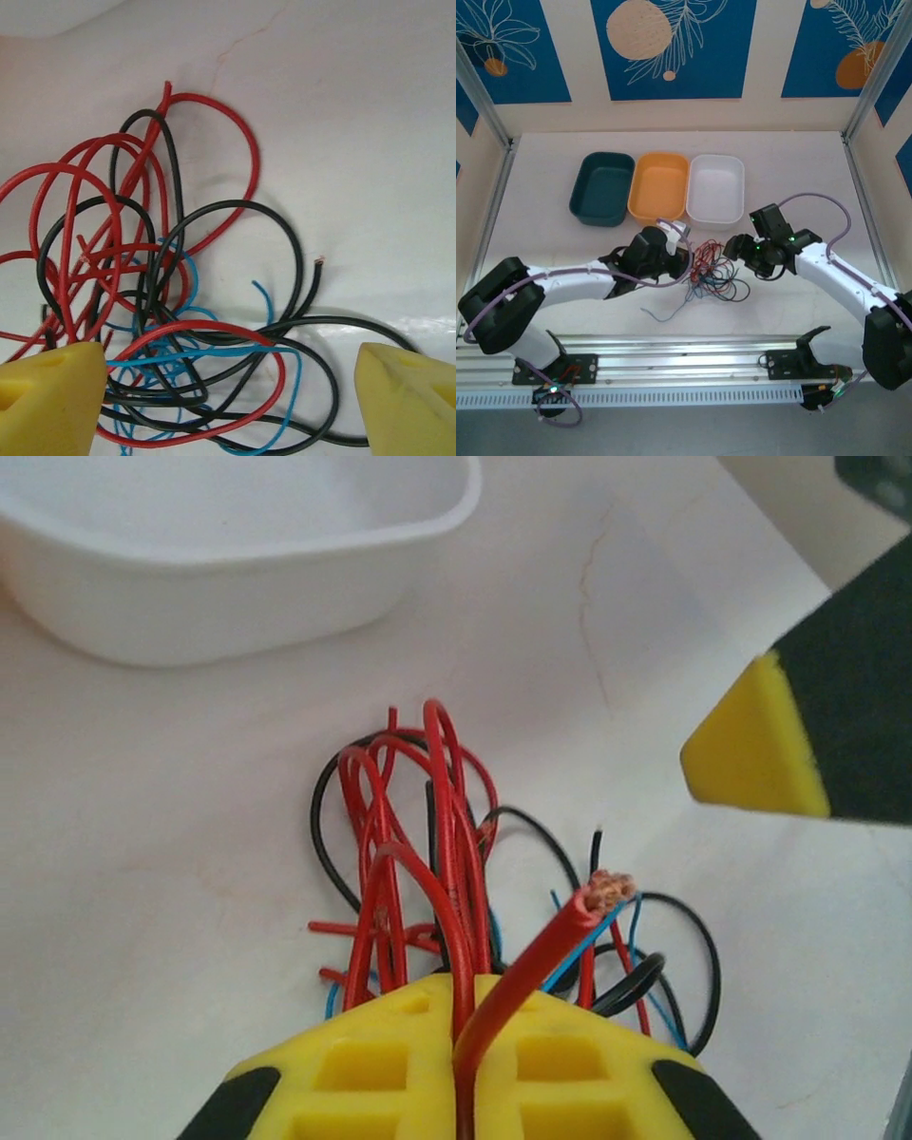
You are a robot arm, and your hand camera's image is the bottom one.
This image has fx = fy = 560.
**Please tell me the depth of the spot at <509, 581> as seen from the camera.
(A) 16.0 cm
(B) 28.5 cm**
B

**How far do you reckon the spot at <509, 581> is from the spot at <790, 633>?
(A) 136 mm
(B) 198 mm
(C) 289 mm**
B

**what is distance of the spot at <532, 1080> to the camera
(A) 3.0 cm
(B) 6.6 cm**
B

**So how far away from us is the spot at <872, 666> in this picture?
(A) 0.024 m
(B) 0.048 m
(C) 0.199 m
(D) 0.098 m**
D

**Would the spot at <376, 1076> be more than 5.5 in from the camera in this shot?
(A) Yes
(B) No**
B

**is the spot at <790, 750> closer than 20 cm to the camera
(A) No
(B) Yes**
B

